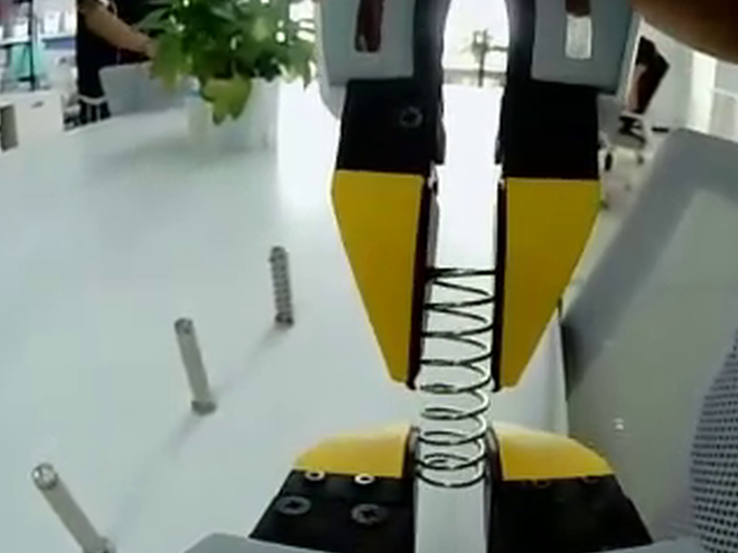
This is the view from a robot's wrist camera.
Would you say point (213, 73) or point (655, 176) is farther from the camera? Tell me briefly. Probably point (213, 73).
Would you say point (732, 78) or point (720, 351) is farther from the camera? Tell me briefly. Probably point (732, 78).
Would you say point (398, 66) or point (571, 428) is farther from the camera? Tell me briefly. Probably point (571, 428).
What's the depth of point (594, 66) in this frame? Tell me briefly. The depth is 0.097 m.
Point (594, 66) to point (655, 176), how far? Tell me briefly. Somewhere around 0.244 m.
Could you work out the distance between point (398, 66) and point (732, 78)? Tell me briefly. Estimated: 4.468 m.
